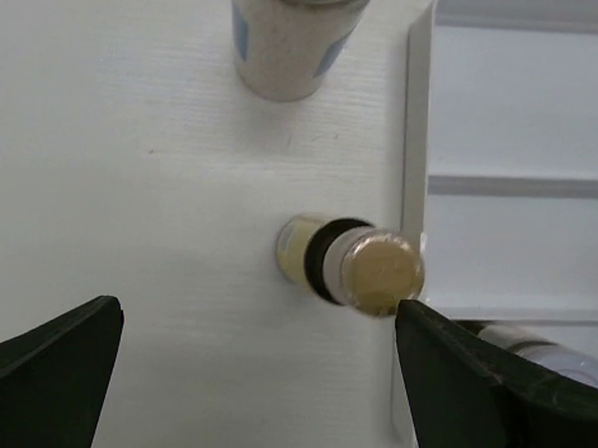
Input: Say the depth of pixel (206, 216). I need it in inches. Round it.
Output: It's 12 inches away.
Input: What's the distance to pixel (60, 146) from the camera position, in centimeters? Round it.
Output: Its depth is about 29 centimeters.
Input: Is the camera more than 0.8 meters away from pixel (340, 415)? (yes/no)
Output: No.
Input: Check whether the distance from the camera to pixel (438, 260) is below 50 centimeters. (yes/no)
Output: Yes.
